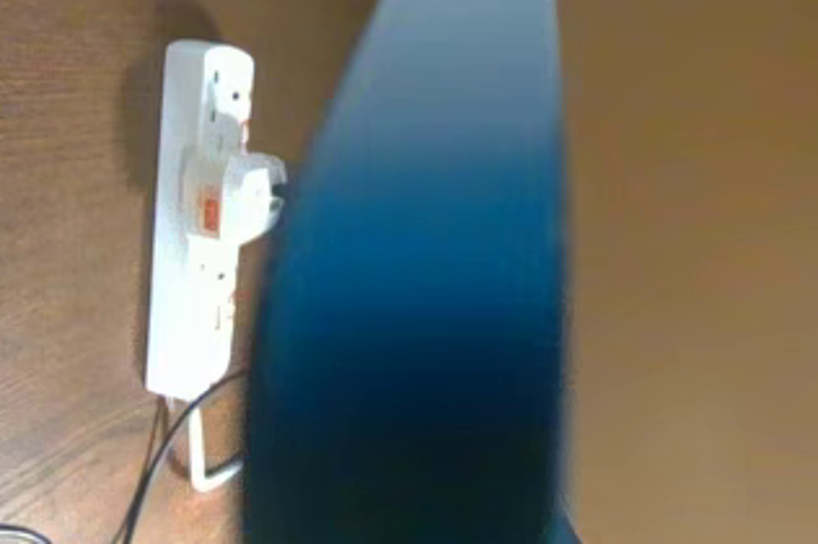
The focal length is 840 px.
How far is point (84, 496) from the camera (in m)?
0.454
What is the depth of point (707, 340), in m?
0.793
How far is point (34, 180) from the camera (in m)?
0.375
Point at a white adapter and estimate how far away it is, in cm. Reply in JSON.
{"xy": [216, 180], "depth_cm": 44.4}
